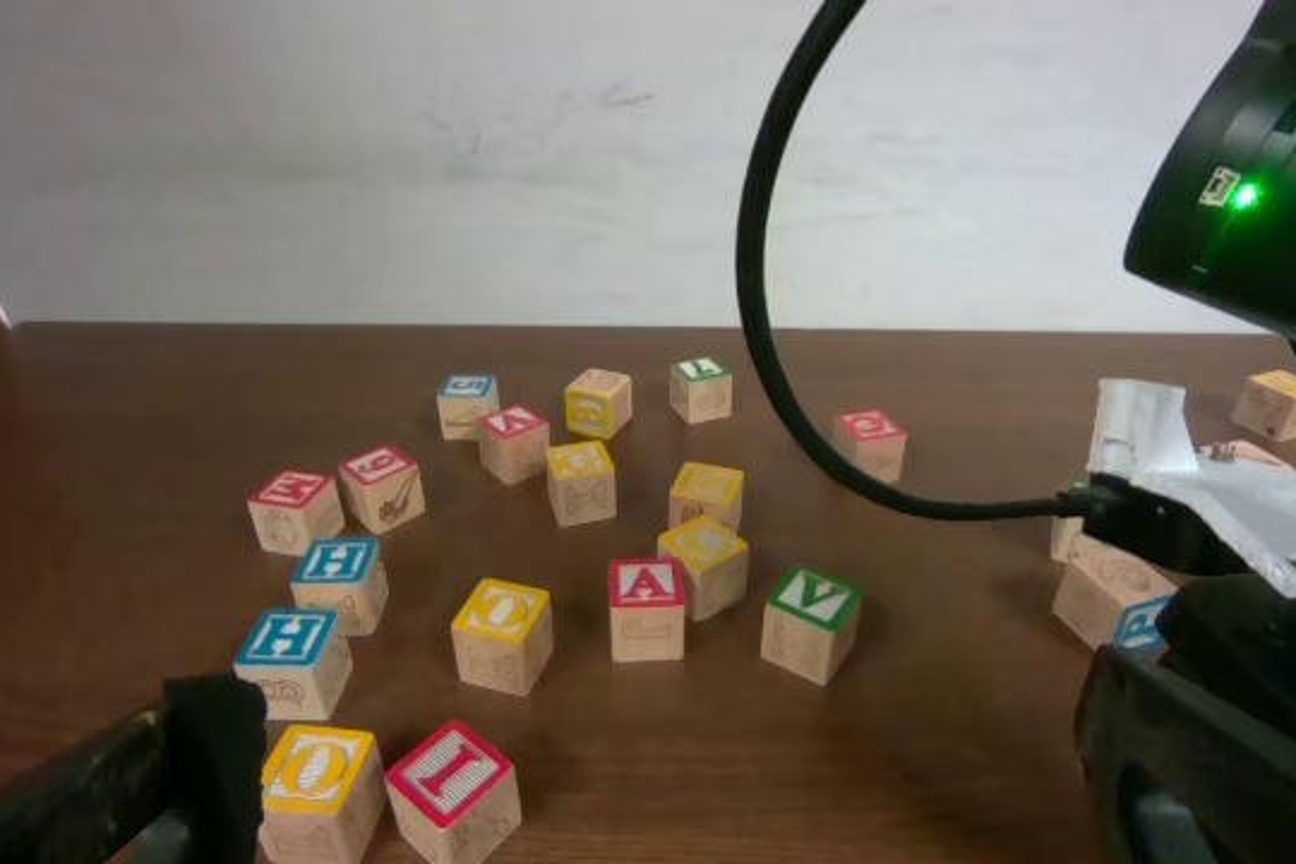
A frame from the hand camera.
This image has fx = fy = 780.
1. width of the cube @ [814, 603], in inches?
1.6 in
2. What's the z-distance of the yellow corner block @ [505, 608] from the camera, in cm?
30.8 cm
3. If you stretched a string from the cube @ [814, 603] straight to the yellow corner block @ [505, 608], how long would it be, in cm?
12.2 cm
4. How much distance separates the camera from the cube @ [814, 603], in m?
0.308 m
